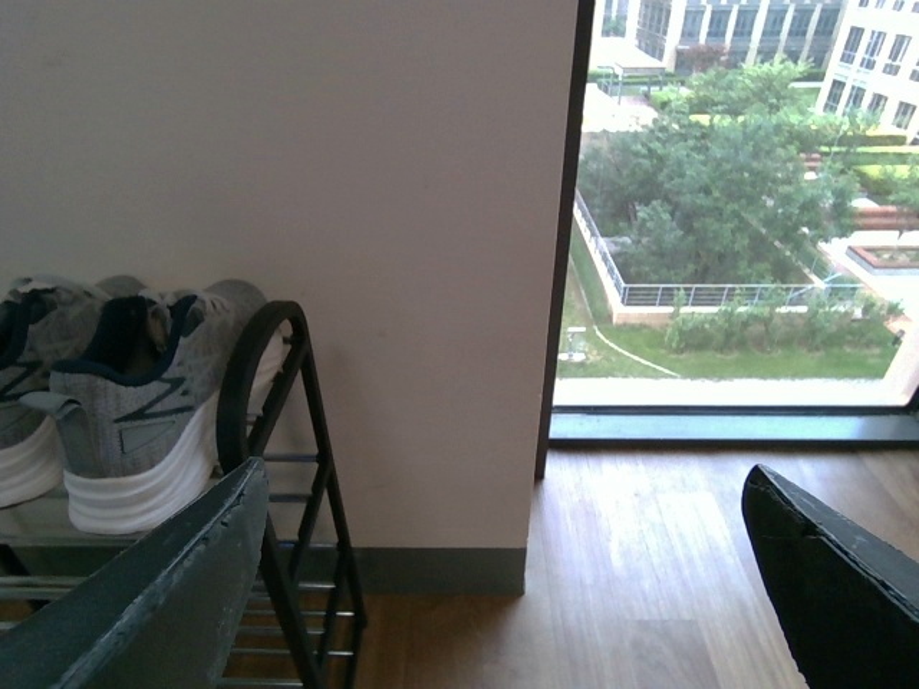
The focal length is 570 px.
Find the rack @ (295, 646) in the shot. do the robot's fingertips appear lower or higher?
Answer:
Higher
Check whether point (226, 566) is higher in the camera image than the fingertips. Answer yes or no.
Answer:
No
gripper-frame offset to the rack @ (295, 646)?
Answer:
Left: 143 mm; down: 371 mm; forward: 204 mm
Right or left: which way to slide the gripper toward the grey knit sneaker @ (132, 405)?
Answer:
Left
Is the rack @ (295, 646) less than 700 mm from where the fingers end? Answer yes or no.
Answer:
Yes
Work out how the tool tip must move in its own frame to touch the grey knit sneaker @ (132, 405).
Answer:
Left: 206 mm; down: 130 mm; forward: 203 mm
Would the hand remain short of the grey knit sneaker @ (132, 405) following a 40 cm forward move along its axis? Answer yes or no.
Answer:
No
